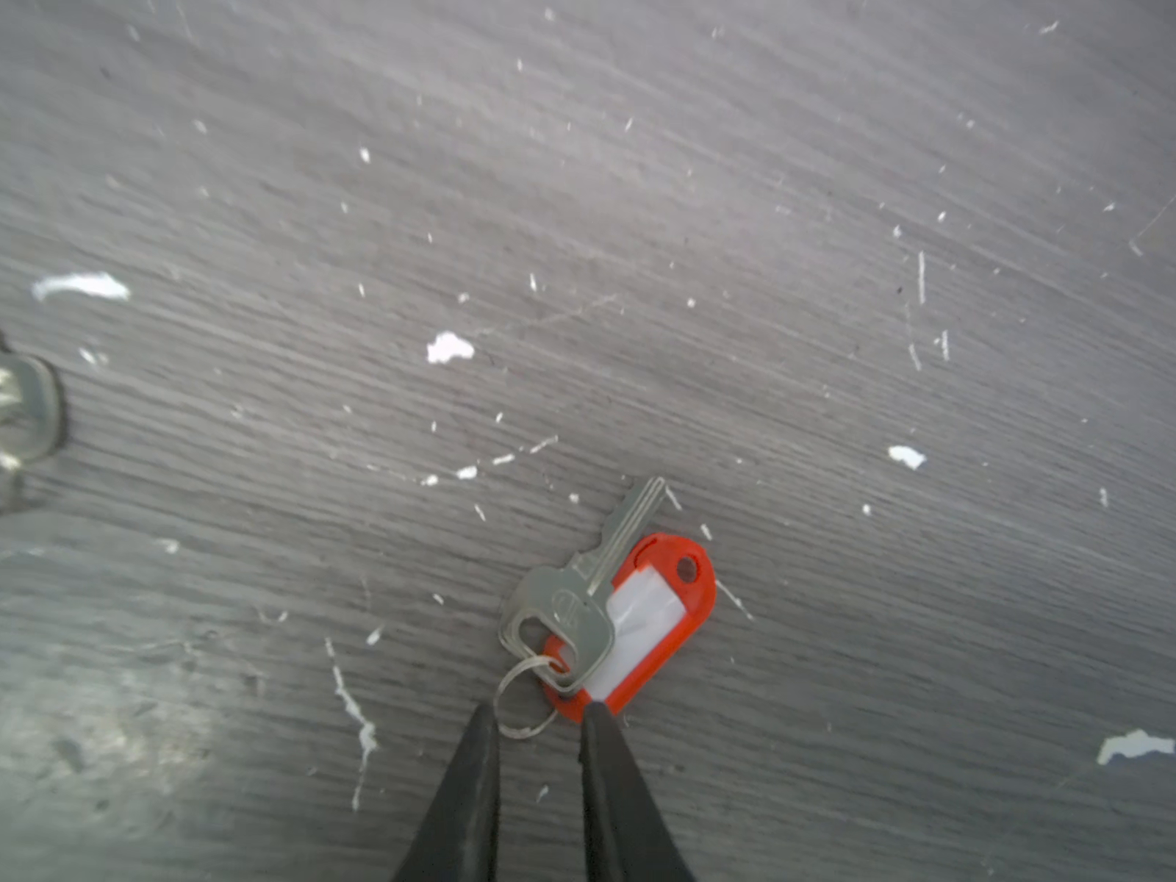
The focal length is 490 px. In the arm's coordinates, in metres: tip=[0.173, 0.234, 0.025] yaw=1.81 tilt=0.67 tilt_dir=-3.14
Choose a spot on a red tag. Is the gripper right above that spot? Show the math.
Red tag: pixel (666, 586)
Spot straight below the gripper: (541, 704)
Error right in the image ≈ 0.030 m
Error up in the image ≈ 0.022 m
Image right, in the arm's axes = (cos(yaw), sin(yaw)) = (cos(1.81), sin(1.81)) = (-0.237, 0.972)
Image up, in the arm's axes = (-sin(yaw), cos(yaw)) = (-0.972, -0.237)
Move = error right * image right + error up * image up = 0.030 * (-0.237, 0.972) + 0.022 * (-0.972, -0.237) = (-0.028, 0.024) m
Goal = tip + move = (0.173, 0.234) + (-0.028, 0.024) = (0.145, 0.258) m
Length of the move = sqrt((-0.028)^2 + 0.024^2) = 0.037 m
Lined up (within 0.02 m)? 0.037 >= 0.02, so no
